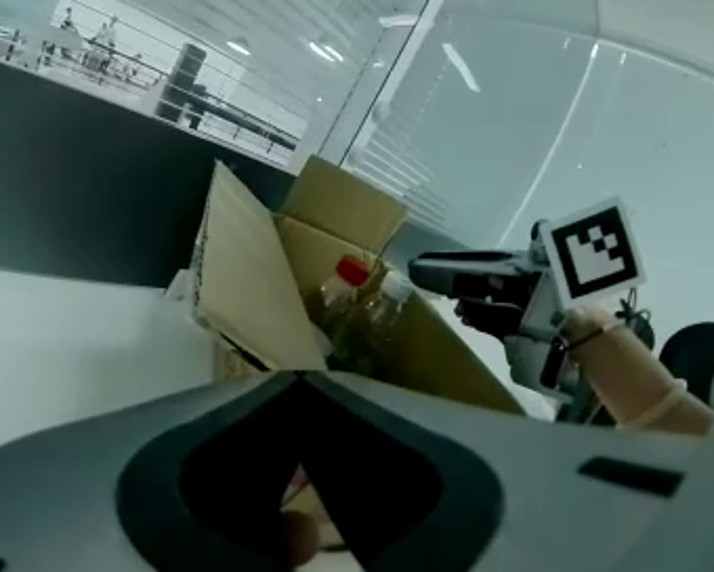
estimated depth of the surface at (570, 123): 138.5 cm.
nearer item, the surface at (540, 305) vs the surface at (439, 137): The surface at (540, 305).
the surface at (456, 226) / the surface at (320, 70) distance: 78.0 cm.
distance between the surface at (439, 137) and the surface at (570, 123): 120.2 cm.
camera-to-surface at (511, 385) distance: 99.0 cm.
